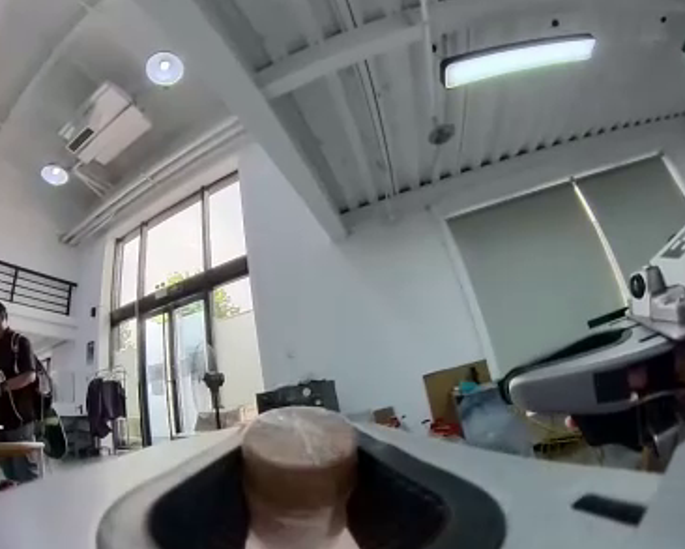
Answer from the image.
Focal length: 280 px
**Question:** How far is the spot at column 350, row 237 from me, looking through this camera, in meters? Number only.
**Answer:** 3.346

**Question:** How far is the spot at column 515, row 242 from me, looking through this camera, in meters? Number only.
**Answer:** 3.017

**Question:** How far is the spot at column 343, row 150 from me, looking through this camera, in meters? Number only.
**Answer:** 2.439

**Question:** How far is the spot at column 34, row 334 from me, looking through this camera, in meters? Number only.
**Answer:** 3.615

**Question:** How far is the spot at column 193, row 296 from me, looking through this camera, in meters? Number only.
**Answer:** 4.104

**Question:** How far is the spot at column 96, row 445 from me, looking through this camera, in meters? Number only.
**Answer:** 3.464

